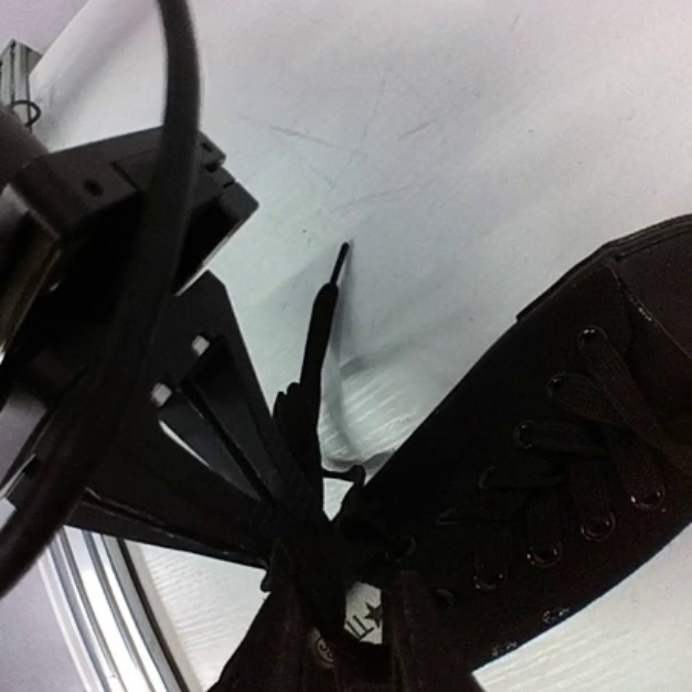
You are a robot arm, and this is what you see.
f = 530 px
Only counting the approach direction, the labelled shoe near x=640, y=387 is forward of the fingertip plane by 5 cm.
In the plane perpendicular to the gripper's axis, the tool must move to align with the labelled shoe near x=640, y=387 by 8 cm to the right and 2 cm up.
